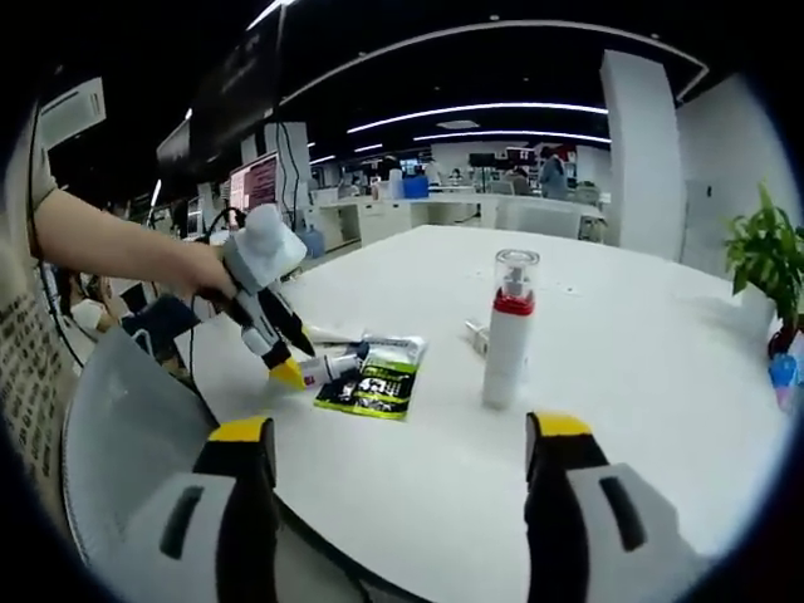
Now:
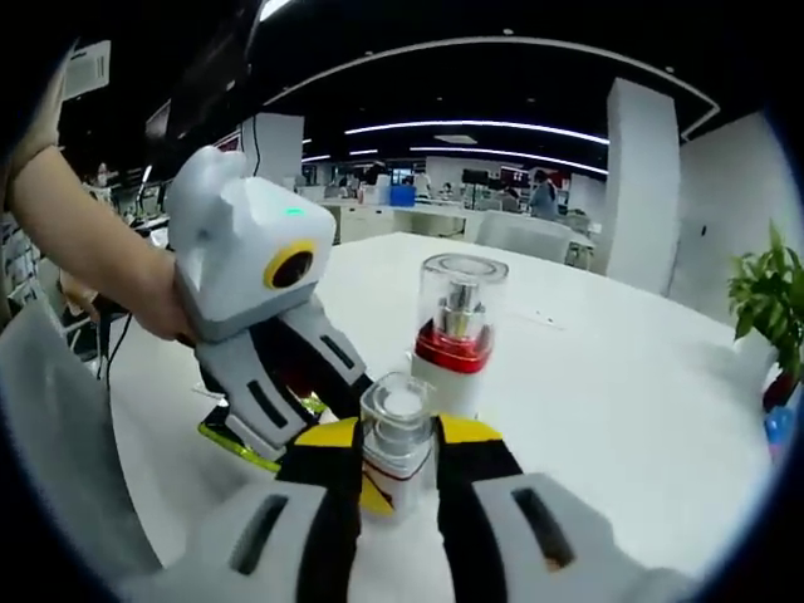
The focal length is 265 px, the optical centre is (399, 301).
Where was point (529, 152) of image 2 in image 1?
[532, 129]
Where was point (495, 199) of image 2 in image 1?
[505, 180]
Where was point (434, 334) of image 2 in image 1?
[502, 295]
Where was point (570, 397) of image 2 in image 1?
[591, 345]
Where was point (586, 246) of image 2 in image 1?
[597, 218]
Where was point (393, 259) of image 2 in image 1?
[428, 251]
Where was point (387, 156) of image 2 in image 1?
[392, 149]
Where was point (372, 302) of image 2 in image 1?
[423, 289]
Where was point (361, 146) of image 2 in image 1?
[365, 142]
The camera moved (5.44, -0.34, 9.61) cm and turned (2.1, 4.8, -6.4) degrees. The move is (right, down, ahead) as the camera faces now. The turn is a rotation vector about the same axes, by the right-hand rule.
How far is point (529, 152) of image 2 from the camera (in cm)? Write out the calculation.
Match in image 1: (532, 129)
Lens distortion: too large to triangulate
Estimated depth ≈ 434.9 cm
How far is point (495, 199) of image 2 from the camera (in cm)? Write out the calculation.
Match in image 1: (505, 180)
Lens distortion: too large to triangulate
Estimated depth ≈ 361.0 cm
